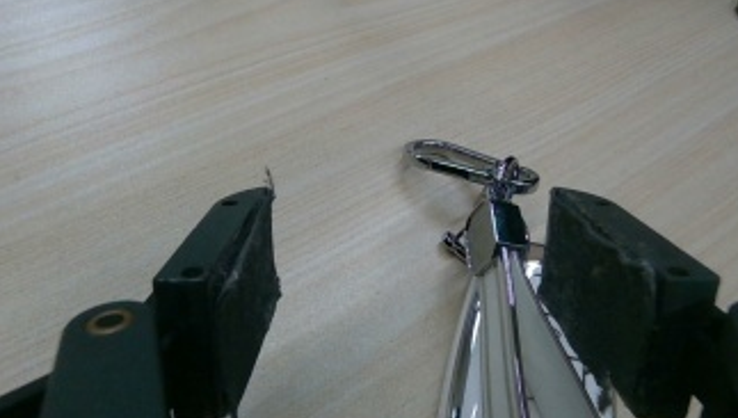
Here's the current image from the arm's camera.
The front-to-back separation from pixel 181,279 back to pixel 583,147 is 4.7 inches.
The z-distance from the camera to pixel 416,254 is 6.0 inches.
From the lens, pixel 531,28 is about 8.9 inches away.
